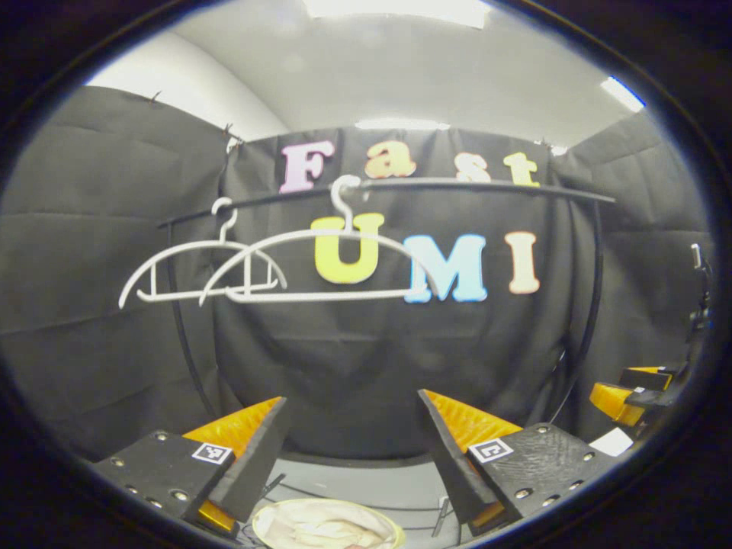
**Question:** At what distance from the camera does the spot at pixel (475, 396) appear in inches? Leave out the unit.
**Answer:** 33.9

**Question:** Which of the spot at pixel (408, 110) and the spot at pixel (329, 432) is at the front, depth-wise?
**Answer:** spot at pixel (329, 432)

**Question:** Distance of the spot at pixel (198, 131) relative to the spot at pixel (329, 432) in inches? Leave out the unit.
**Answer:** 76.3

